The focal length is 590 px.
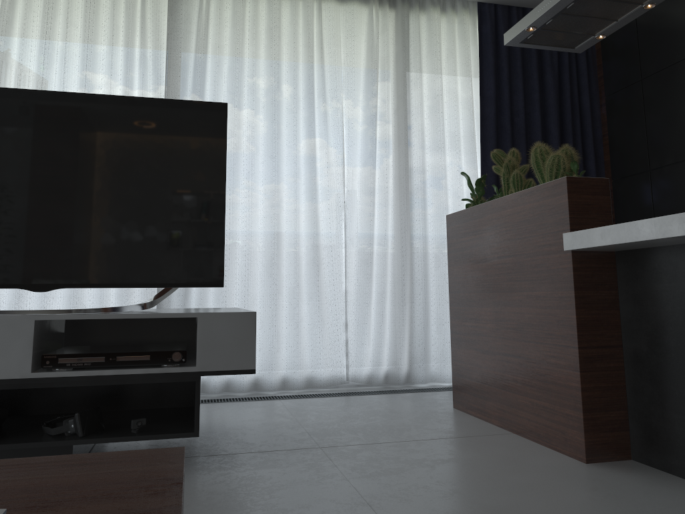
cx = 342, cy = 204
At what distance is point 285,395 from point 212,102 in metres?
1.81

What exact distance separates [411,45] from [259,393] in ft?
8.04

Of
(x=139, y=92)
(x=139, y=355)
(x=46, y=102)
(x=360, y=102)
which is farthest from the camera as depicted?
(x=360, y=102)

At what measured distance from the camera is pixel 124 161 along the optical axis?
2.15 m

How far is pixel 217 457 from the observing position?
2.06 meters

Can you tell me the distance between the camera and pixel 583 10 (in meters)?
2.64

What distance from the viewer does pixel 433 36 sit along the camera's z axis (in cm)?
401

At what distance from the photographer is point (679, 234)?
156 centimetres

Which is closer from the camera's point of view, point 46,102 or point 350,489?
point 350,489

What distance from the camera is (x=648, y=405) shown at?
1919 mm

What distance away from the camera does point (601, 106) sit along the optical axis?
4232 mm

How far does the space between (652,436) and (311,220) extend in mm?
2186

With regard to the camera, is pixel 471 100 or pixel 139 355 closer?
pixel 139 355

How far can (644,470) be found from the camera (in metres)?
1.86

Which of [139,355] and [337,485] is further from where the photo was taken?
[139,355]

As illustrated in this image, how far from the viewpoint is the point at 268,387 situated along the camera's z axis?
3411 millimetres

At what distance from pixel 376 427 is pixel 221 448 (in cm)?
67

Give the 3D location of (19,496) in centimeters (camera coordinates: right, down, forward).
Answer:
(-35, 32, 64)

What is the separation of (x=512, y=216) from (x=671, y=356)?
0.80 meters

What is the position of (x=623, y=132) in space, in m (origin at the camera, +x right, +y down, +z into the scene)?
(1.90, -0.49, 3.99)

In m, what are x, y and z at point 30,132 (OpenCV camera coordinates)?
(-1.10, -0.25, 2.08)

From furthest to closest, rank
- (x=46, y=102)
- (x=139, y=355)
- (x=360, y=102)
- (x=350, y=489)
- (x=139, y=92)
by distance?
(x=360, y=102), (x=139, y=92), (x=46, y=102), (x=139, y=355), (x=350, y=489)

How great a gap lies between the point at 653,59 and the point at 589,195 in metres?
2.17
